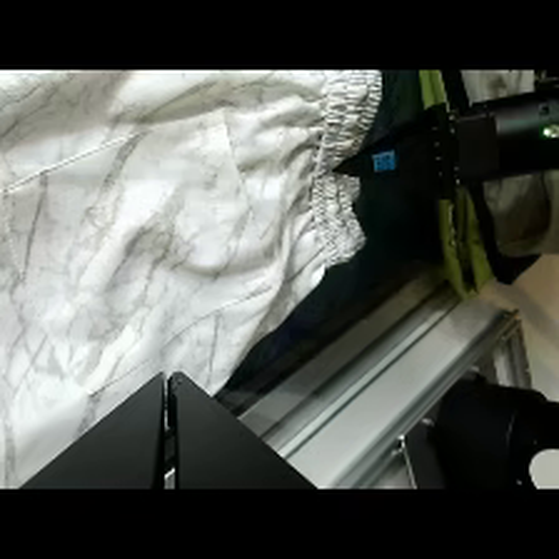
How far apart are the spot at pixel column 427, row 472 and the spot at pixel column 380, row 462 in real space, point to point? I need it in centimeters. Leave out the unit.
7.3

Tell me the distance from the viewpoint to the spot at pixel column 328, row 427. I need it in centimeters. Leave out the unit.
49.6

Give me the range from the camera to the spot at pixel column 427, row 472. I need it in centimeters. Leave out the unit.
55.8

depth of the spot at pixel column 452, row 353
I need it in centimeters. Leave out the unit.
61.7

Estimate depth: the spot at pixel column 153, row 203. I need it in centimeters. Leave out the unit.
32.7

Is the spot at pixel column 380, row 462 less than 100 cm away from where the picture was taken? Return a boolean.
true

